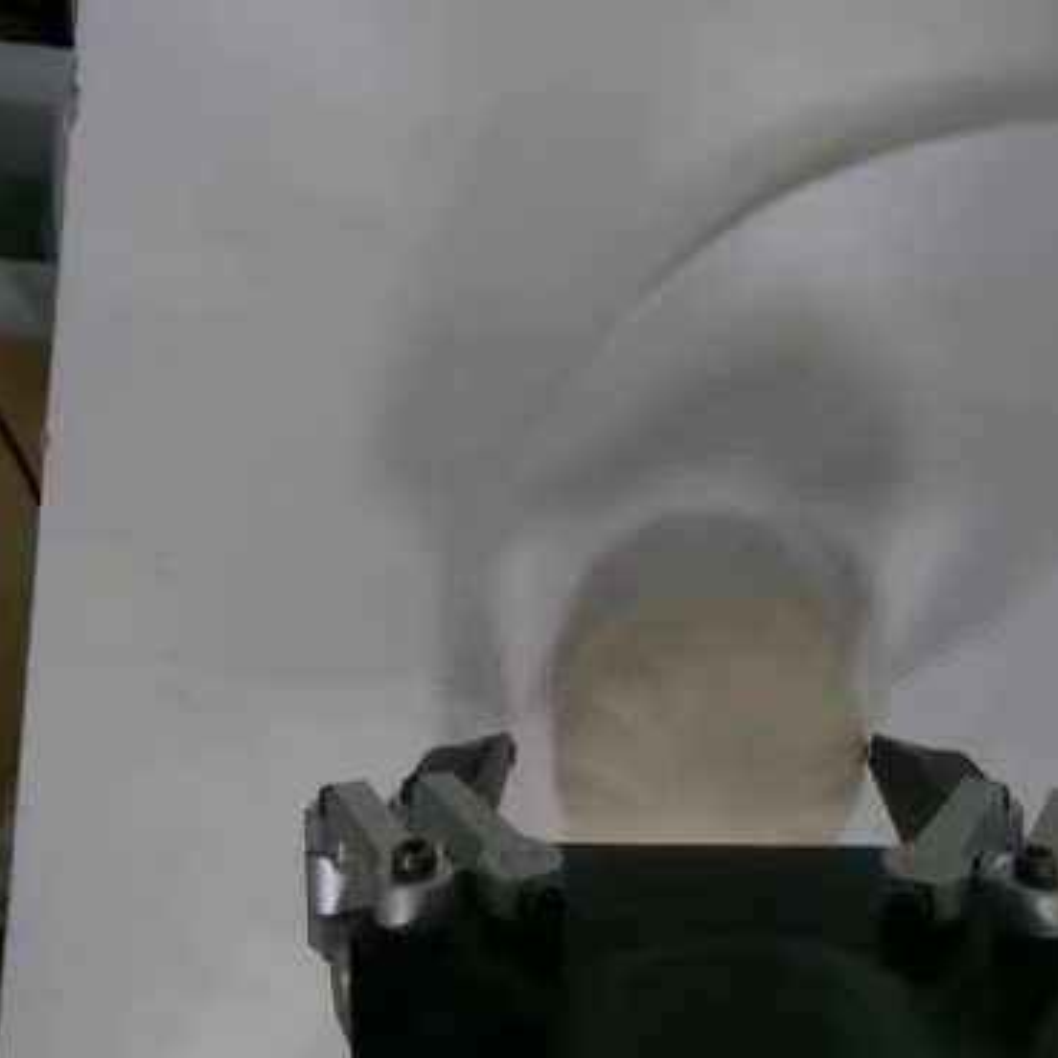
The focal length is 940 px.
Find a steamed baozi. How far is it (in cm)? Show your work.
Location: (705, 688)
Edge pixels: (547, 678), (858, 678)
Apparent size = 858 - 547 = 311 px
Physical size ≈ 8.3 cm
Depth = focal length · physical size / apparent size = 940 · 8.3 / 311 = 25.1 cm
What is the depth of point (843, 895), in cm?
15.3
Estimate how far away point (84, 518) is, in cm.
25.8
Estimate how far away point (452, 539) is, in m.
0.258
